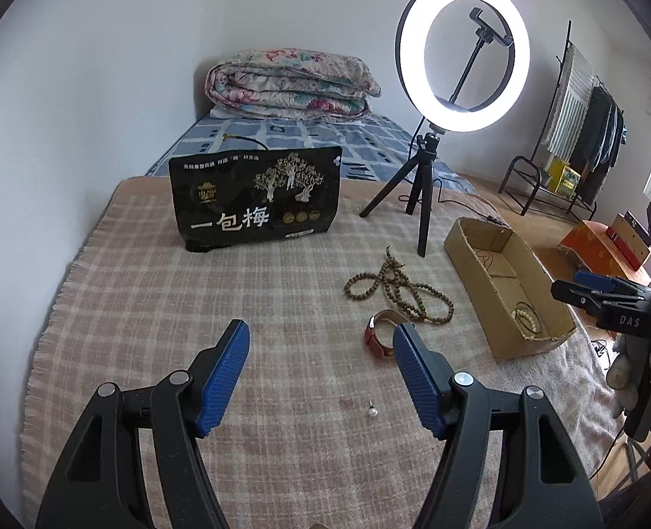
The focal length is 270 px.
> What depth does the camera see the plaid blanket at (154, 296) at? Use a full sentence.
The range from the camera to the plaid blanket at (154, 296) is 287 millimetres.
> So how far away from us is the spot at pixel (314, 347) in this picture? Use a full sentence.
Seen from the camera, the spot at pixel (314, 347) lies at a depth of 287 millimetres.
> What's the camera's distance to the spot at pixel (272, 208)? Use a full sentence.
The camera sees the spot at pixel (272, 208) at a depth of 371 millimetres.
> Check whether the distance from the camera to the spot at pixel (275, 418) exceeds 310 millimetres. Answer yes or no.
No.
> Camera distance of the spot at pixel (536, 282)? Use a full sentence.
The spot at pixel (536, 282) sits 382 millimetres from the camera.
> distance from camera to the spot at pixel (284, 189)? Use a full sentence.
The spot at pixel (284, 189) sits 360 millimetres from the camera.
